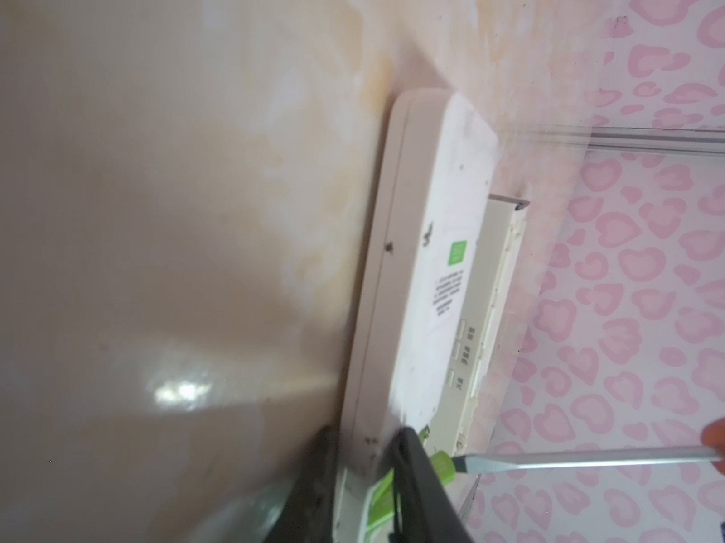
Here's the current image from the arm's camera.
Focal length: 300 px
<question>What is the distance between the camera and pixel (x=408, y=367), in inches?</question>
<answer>~3.3 in</answer>
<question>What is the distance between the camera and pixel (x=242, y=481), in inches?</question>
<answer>~2.8 in</answer>
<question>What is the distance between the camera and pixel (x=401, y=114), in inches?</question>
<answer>~2.7 in</answer>
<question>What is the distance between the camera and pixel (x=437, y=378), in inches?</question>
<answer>~4.4 in</answer>
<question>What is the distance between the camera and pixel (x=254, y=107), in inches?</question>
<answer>~1.9 in</answer>
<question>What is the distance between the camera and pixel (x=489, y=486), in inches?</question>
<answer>~27.3 in</answer>
